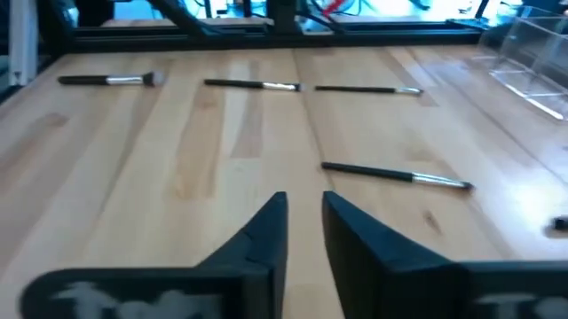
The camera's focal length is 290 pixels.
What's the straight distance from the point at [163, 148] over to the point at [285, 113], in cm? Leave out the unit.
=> 13.8
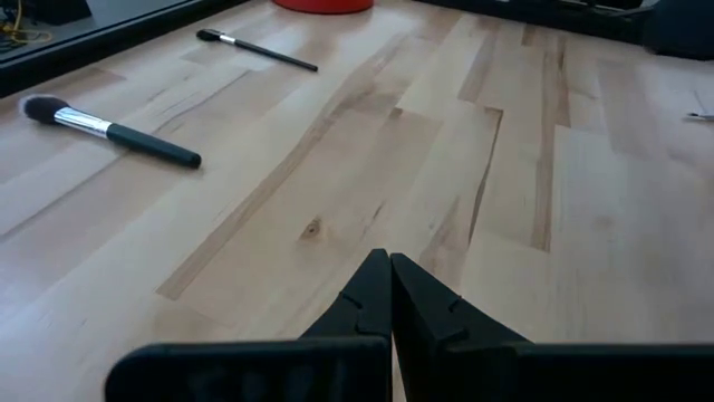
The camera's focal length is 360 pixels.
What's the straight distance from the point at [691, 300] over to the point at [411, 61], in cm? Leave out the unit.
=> 30.2
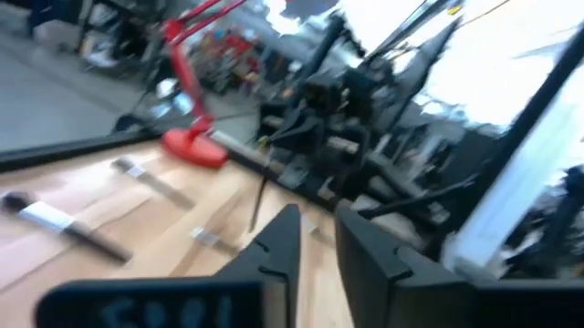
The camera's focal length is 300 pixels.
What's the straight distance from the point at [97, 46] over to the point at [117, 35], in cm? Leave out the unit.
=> 24.0
